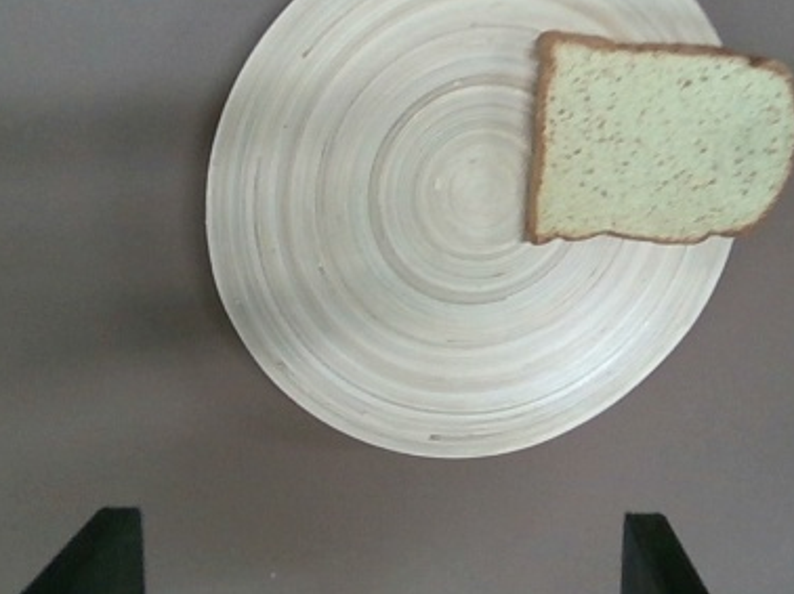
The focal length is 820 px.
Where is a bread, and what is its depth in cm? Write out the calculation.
Position in the image: (666, 143)
Edge pixels: (534, 136), (793, 155)
Span in pixels = √((793 - 534)² + (155 - 136)²) = 260 px
Physical span ≈ 14.1 cm
Distance from the camera = focal length · physical span / span in pixels = 820 · 14.1 / 260 = 44.5 cm
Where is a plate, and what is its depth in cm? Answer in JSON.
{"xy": [385, 286], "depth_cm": 44.9}
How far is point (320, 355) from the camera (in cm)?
43.5
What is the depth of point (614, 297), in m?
0.486
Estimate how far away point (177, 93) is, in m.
0.394
